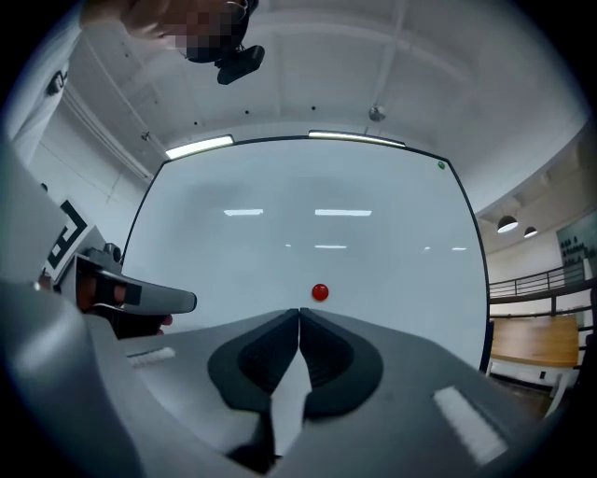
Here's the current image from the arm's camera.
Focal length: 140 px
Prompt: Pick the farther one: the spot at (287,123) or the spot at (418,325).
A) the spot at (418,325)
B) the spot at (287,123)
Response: B) the spot at (287,123)

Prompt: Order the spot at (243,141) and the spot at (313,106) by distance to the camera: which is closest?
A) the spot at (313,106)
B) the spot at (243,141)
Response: B) the spot at (243,141)

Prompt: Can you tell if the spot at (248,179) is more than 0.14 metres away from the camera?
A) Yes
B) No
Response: A) Yes

